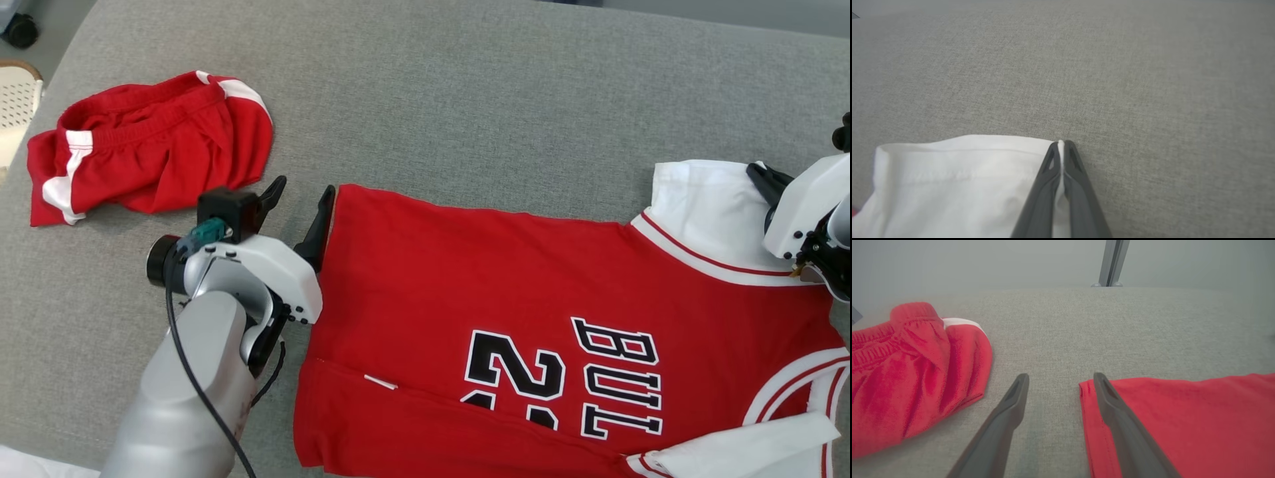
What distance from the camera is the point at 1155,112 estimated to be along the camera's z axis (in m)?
0.123

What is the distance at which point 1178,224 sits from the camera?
0.094 meters

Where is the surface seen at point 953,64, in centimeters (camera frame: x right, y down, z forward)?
(-11.0, -5.3, 16.5)

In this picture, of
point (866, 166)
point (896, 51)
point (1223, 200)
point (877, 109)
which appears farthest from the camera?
point (896, 51)

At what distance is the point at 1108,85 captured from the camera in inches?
5.36

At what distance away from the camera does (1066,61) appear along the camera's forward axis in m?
0.152

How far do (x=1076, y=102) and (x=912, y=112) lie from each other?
0.466ft

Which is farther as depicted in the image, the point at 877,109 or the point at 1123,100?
the point at 877,109

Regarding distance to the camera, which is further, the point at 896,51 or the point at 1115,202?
the point at 896,51

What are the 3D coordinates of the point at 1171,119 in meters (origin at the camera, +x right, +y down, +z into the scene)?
(0.074, 0.000, 0.120)

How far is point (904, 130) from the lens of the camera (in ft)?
0.447

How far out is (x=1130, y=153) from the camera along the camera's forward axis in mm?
112

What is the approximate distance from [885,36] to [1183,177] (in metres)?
0.368

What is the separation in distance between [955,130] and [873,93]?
123 mm

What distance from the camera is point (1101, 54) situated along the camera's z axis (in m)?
0.153

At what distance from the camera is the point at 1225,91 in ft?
0.411

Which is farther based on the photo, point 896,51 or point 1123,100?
point 896,51

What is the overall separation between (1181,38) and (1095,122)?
0.380 feet

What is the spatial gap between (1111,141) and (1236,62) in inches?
4.96

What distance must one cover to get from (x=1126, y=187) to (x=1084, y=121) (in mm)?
49

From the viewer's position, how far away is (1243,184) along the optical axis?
0.322ft

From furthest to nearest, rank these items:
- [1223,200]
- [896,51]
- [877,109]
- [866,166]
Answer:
1. [896,51]
2. [877,109]
3. [866,166]
4. [1223,200]

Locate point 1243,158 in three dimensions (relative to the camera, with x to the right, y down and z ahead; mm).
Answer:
(111, 24, 104)
